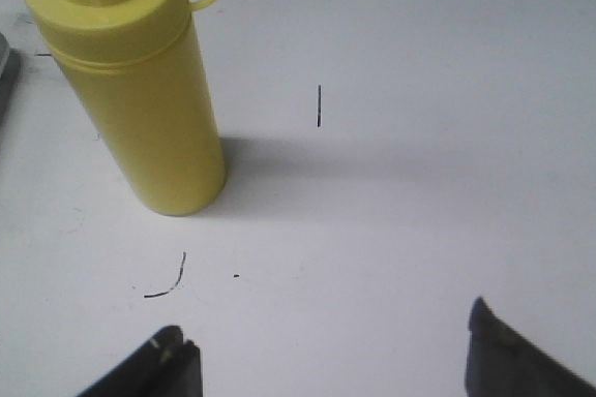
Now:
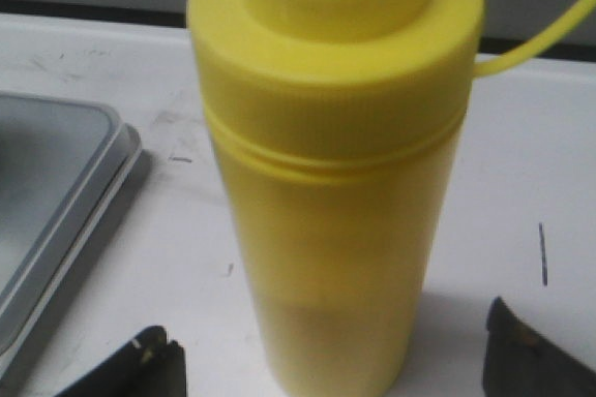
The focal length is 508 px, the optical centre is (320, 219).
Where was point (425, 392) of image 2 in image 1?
[238, 198]
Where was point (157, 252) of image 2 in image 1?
[41, 129]
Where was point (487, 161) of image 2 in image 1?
[283, 41]
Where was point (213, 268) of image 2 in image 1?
[86, 136]
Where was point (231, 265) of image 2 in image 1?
[99, 133]
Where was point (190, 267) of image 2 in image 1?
[68, 137]
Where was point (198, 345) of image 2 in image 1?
[83, 187]
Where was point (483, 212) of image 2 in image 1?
[279, 80]
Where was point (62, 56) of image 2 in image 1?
out of view
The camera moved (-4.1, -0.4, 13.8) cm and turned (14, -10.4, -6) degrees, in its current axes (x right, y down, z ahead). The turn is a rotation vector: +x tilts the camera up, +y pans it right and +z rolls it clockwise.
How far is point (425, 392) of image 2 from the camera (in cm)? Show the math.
In image 1: (238, 198)
Lens distortion: small
Corrected for the turn = (238, 198) rotated by (-14, 10.4, 6) degrees = (327, 319)
Parallax in x = 327 - 425 = -98 px
Pixels from centre = 327 - 320 = 7 px
Depth = (focal length * move right - pixels from centre * move ahead) / parallax = (508 * (-4.1) - 7 * 13.8) / (-98) = (-2082.8 - 96.6) / (-98) = -2179.4 / (-98) = 22.2 cm
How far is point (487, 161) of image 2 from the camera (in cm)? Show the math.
In image 1: (283, 41)
Lens distortion: small
Corrected for the turn = (283, 41) rotated by (-14, 10.4, 6) degrees = (387, 173)
Parallax in x = 387 - 487 = -100 px
Pixels from centre = 387 - 320 = 67 px
Depth = (focal length * move right - pixels from centre * move ahead) / parallax = (508 * (-4.1) - 67 * 13.8) / (-100) = (-2082.8 - 924.6) / (-100) = -3007.4 / (-100) = 30.1 cm
